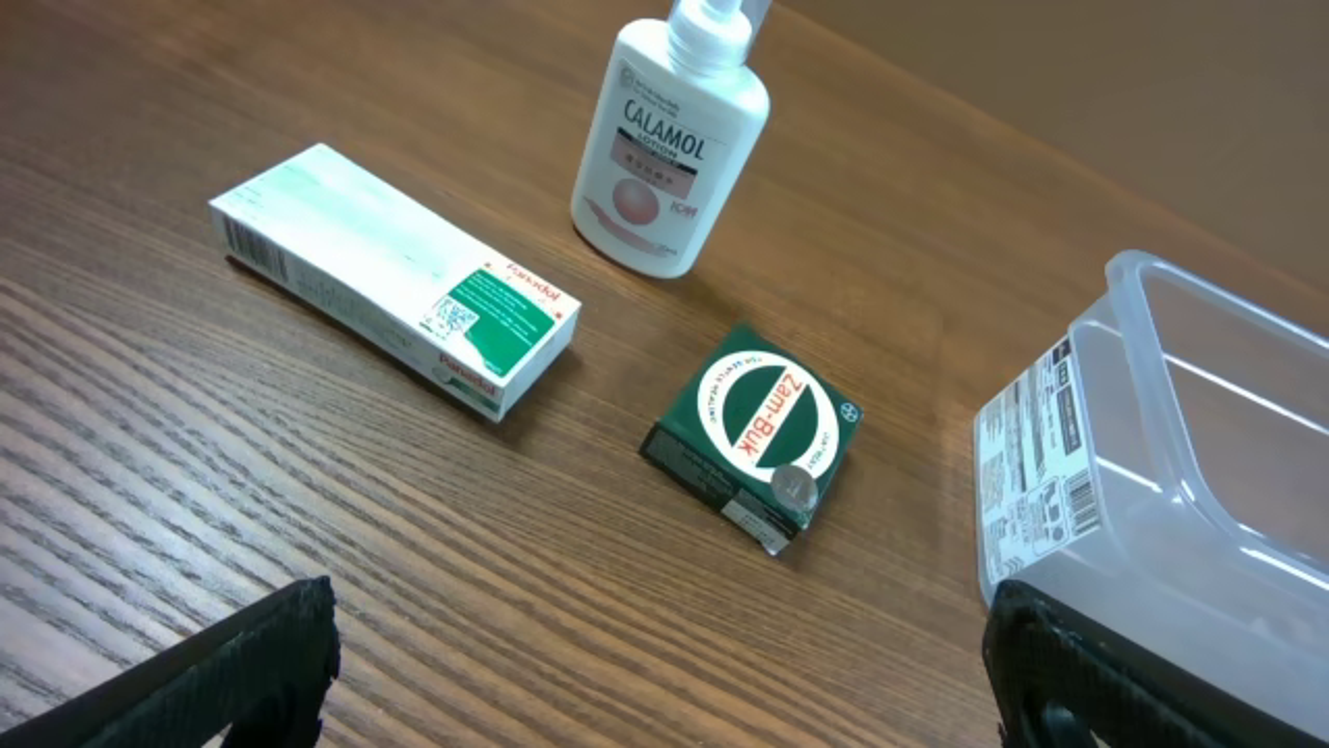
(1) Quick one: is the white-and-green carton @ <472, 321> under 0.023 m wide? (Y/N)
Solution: N.
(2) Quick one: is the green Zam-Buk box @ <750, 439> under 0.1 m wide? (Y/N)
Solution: Y.
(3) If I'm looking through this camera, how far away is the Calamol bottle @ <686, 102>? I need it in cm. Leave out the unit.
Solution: 23.9
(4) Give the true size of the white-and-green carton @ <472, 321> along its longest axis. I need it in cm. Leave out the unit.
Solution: 12.2
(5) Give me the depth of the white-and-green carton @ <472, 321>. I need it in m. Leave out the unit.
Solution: 0.226
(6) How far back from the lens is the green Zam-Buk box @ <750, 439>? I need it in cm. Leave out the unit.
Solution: 24.0
